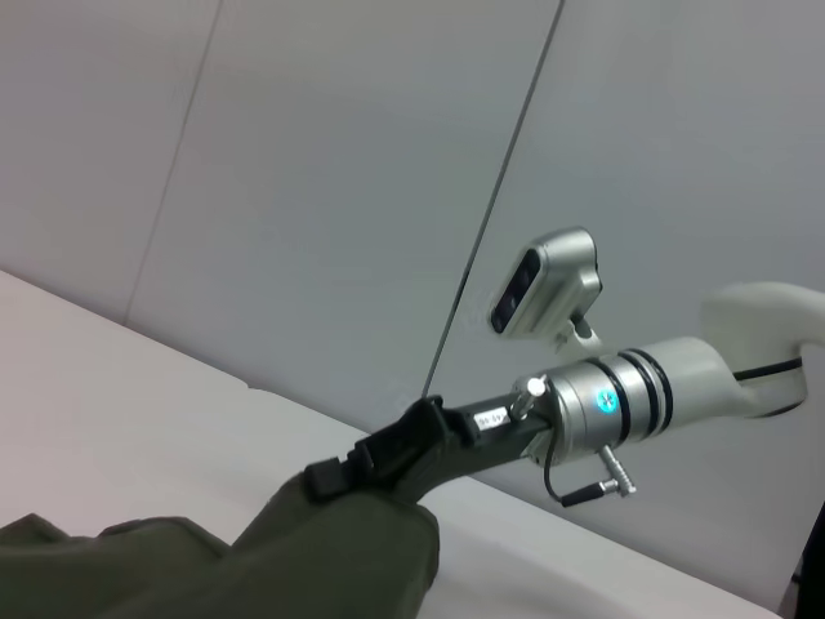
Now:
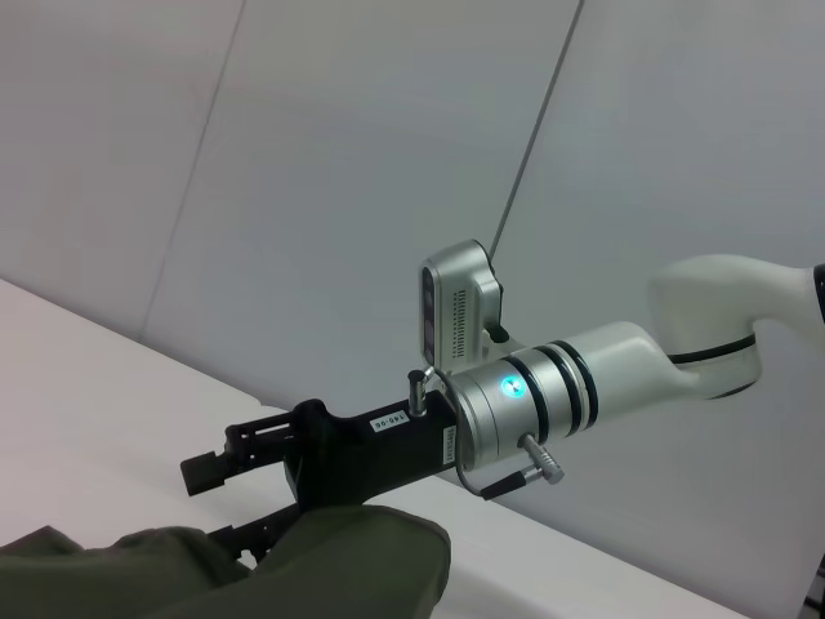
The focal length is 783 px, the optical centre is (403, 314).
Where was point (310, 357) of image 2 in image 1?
[297, 340]
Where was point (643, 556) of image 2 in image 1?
[631, 536]
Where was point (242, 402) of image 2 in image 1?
[230, 386]
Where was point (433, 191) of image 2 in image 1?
[422, 172]
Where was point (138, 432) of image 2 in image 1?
[124, 417]
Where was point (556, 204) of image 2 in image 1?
[545, 185]
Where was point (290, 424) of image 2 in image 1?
moved
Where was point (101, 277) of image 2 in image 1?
[85, 260]
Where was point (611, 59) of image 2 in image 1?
[601, 38]
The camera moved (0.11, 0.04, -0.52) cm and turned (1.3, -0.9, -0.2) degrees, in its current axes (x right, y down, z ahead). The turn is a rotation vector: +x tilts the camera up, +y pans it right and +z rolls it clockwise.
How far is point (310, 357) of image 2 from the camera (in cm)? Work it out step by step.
Same point in image 1: (297, 340)
Lens distortion: small
Corrected for the turn = (297, 340) rotated by (-1.3, 0.9, 0.2) degrees = (309, 357)
Disparity in x = 309 - 310 = -1 px, too small to triangulate
Depth by eye ~ 91.0 cm
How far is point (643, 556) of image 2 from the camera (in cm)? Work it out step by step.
Same point in image 1: (631, 536)
Lens distortion: small
Corrected for the turn = (631, 536) rotated by (-1.3, 0.9, 0.2) degrees = (645, 557)
Disparity in x = 645 - 643 = 2 px, too small to triangulate
Depth by eye ~ 78.9 cm
